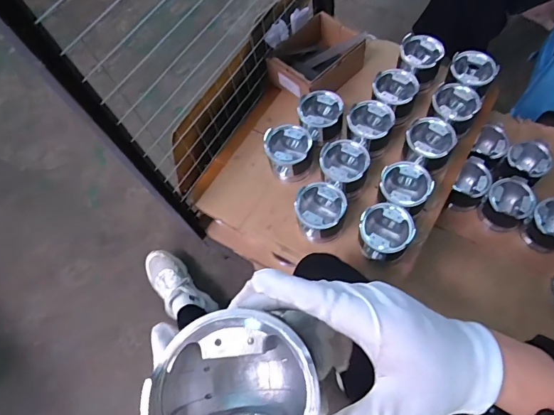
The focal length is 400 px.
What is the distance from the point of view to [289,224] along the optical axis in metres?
0.871

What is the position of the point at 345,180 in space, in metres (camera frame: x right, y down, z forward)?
(0.137, -0.054, 0.789)

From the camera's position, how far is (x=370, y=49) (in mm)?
1000

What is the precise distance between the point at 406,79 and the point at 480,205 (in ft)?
1.094

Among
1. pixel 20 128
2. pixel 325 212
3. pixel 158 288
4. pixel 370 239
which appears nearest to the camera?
pixel 370 239

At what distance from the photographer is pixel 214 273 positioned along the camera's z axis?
1172 millimetres

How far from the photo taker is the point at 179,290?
104.6 cm

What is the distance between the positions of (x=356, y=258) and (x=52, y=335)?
0.898 m

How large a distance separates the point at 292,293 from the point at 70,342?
3.672 ft

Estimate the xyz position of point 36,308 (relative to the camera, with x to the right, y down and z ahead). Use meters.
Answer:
(-0.689, 0.292, 1.198)

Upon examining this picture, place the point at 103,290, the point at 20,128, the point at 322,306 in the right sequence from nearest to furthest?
the point at 322,306 < the point at 103,290 < the point at 20,128

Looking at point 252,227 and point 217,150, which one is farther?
point 217,150

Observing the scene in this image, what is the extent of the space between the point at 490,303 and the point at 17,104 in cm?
152.5

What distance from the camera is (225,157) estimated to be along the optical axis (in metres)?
0.953

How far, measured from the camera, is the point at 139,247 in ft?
3.999

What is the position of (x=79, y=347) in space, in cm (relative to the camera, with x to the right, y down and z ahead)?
(-54.4, 38.6, 114.2)

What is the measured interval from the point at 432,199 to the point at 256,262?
0.427 m

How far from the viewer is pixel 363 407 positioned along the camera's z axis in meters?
0.228

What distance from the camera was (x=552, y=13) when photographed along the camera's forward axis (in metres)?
1.226

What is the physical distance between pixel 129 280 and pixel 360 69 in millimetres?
877

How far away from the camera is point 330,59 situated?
947 millimetres

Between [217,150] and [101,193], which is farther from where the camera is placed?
[101,193]

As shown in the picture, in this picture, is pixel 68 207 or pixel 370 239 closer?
pixel 370 239
